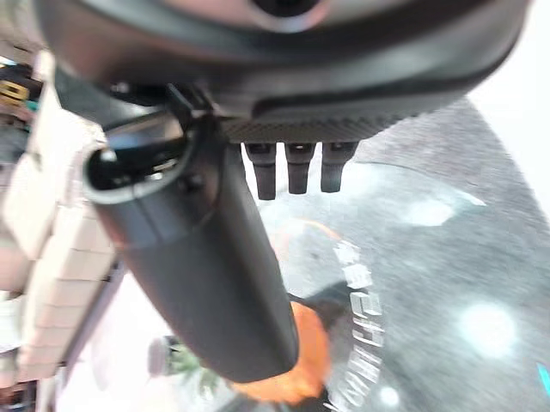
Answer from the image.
In camera coordinates, the spot at pixel (455,300) has a depth of 0.195m.
In camera coordinates, the spot at pixel (410,329) has a depth of 0.214m.
In camera coordinates, the spot at pixel (105,36) has a depth of 0.040m.
In camera coordinates, the spot at pixel (439,203) has a depth of 0.227m.
In camera coordinates, the spot at pixel (242,290) has a depth of 0.068m.
In camera coordinates, the spot at pixel (440,373) has a depth of 0.194m.
Straight-line distance, the spot at pixel (455,300) to the spot at pixel (235,219): 0.207m.
